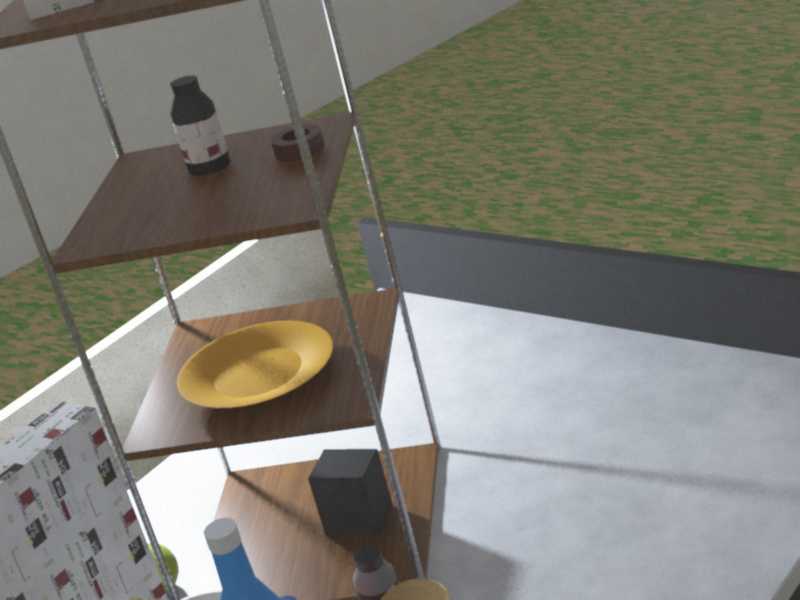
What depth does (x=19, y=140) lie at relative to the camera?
4.634 metres

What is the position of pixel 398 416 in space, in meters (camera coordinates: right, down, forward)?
(-0.002, 0.158, 1.874)

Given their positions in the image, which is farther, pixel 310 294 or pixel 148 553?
pixel 310 294

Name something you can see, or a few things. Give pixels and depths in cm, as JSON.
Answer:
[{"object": "box", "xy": [351, 492], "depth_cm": 160.9}, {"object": "bottle", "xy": [372, 574], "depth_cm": 146.6}]

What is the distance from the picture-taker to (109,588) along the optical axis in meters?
1.486

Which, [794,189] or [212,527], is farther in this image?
[794,189]

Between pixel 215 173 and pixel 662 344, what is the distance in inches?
28.07

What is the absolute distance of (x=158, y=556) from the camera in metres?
1.534

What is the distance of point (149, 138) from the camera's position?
4.984 m

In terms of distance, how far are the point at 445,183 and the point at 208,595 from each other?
122.94 inches

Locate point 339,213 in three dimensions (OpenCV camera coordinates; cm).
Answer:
(-19.9, -28.5, 453.7)

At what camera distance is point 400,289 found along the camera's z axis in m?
1.671

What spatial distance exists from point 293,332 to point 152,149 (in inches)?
10.60

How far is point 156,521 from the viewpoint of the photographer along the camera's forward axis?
178.1cm

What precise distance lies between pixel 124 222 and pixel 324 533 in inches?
18.66

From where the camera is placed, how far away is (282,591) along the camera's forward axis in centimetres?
158.2

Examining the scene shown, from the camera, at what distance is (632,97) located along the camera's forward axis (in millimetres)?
4866

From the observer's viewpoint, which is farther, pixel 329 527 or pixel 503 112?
pixel 503 112
